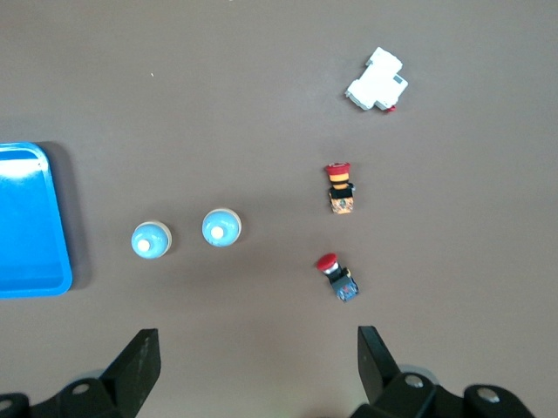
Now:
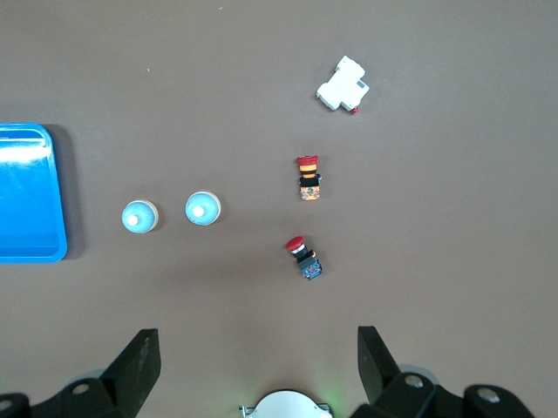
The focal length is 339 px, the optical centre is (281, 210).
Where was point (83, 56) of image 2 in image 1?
[77, 62]
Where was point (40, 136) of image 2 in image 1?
[35, 156]
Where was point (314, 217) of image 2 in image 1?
[347, 231]
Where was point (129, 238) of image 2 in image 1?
[141, 264]
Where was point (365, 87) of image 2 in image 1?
[403, 82]
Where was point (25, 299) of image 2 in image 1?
[30, 334]
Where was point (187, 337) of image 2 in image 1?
[210, 368]
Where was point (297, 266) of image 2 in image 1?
[330, 286]
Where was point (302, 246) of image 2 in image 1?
[335, 266]
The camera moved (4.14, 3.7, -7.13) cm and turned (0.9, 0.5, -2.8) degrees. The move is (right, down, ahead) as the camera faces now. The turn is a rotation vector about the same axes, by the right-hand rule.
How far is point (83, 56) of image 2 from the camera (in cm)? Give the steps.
In image 1: (77, 62)
Lens distortion: small
With the camera's turn undone = (77, 62) rotated by (-0.9, -0.5, 2.8) degrees = (82, 58)
Parallax in y = 58 - 56 = 2 px, too small to triangulate
Depth by eye ≈ 60.5 cm
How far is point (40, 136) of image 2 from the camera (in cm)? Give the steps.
In image 1: (35, 156)
Lens distortion: small
With the camera's turn undone = (35, 156) rotated by (-0.9, -0.5, 2.8) degrees = (34, 149)
Parallax in y = 149 - 136 = 13 px
Pixels from centre = 149 - 210 = -61 px
Depth = (focal length × move down - pixels from centre × move ahead) / parallax = (339 × 3.7 - (-61) × (-7.13)) / 13 = (1254.3 - 434.93) / 13 = 819.37 / 13 = 63.0 cm
